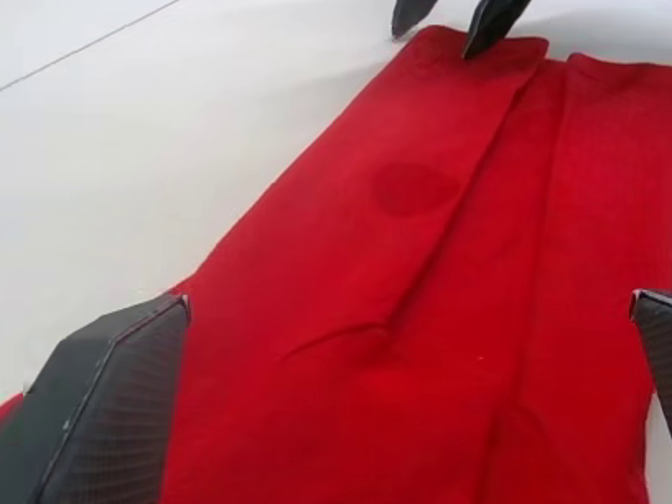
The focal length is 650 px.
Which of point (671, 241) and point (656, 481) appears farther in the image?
point (671, 241)

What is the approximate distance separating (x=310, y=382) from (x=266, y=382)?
1.4 cm

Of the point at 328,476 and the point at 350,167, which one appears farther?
the point at 350,167

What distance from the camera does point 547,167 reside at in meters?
0.30

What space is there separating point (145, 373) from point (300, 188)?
0.723 feet

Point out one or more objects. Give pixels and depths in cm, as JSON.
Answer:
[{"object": "t-shirt", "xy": [471, 310], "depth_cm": 22.8}]

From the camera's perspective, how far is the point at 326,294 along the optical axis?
23.6 cm

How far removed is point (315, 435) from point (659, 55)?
0.36 meters

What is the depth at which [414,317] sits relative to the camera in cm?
22.6

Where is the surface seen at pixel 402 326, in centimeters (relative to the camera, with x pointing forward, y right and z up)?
(22.2, 2.3, -2.6)

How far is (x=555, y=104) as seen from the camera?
35.5cm

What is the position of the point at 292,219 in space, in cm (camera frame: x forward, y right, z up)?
(27.6, -1.8, 1.4)

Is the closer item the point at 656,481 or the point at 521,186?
the point at 656,481

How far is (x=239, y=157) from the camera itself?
1.093ft

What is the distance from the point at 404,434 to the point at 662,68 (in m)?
0.32

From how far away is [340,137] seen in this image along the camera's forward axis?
336 millimetres

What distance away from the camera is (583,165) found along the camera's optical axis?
0.30m

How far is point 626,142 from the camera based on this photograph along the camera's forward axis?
323 millimetres
